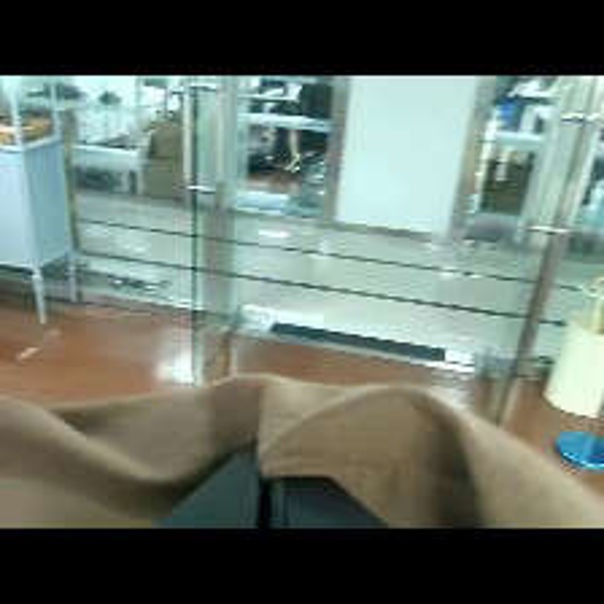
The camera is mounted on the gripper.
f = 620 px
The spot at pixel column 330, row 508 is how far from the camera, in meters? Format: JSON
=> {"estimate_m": 0.141}
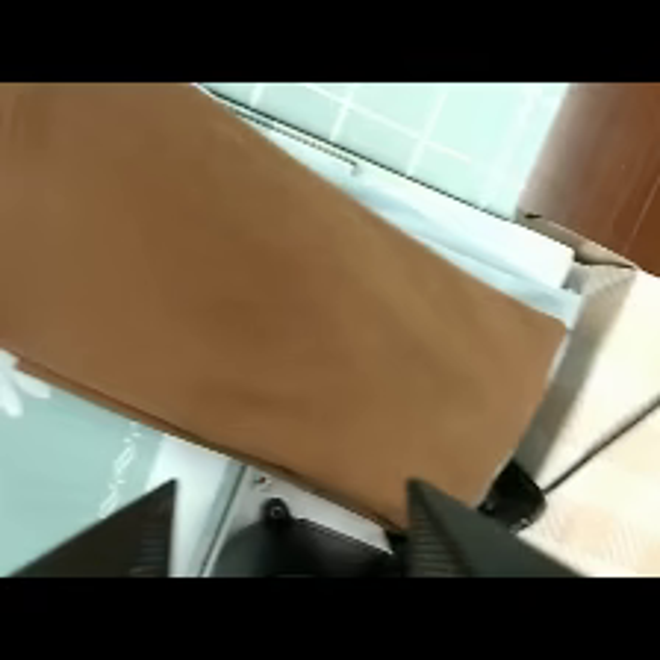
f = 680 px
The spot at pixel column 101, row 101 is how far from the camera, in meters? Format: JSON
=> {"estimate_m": 0.399}
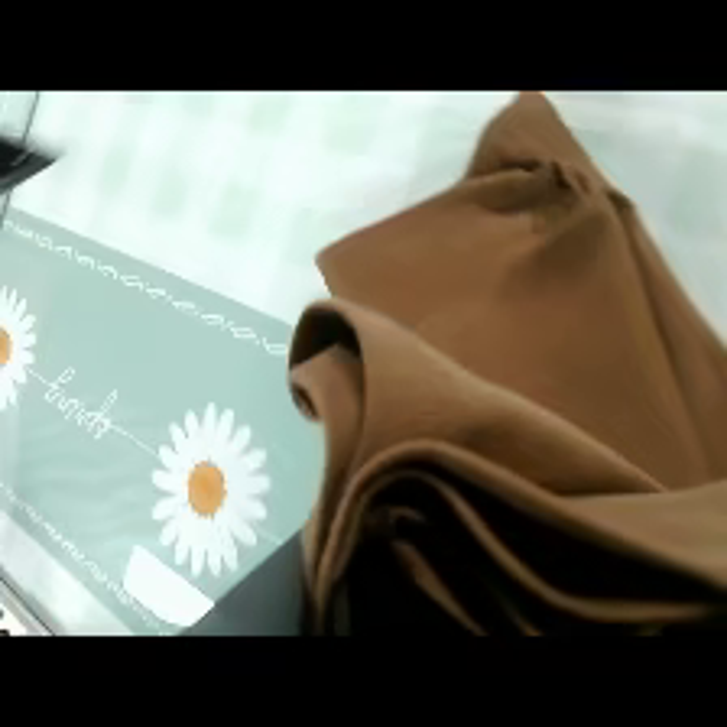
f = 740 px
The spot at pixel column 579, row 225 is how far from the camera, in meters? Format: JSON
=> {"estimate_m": 0.381}
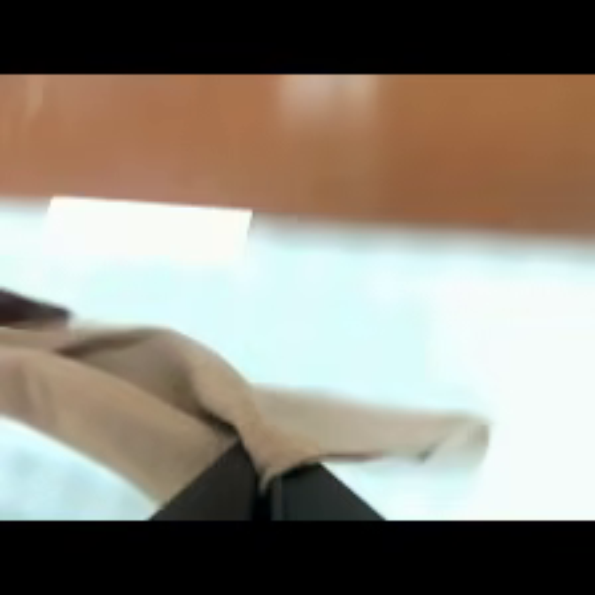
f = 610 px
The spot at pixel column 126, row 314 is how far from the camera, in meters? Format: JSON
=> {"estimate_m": 0.724}
